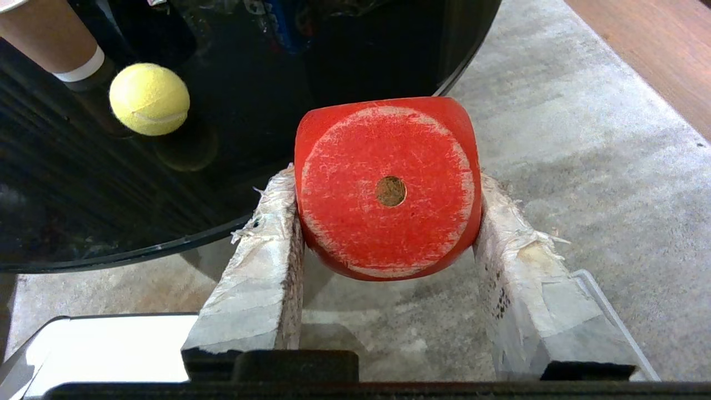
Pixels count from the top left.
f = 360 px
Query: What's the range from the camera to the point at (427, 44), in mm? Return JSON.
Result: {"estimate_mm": 380}
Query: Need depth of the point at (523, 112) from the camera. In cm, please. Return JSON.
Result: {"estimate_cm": 84.9}
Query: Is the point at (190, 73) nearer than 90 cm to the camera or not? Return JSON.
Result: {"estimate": true}
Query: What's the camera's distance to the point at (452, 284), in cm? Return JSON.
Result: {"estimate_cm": 68.4}
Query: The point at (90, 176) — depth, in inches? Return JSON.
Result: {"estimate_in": 13.5}
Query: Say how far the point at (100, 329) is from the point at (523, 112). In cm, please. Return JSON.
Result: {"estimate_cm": 90.8}
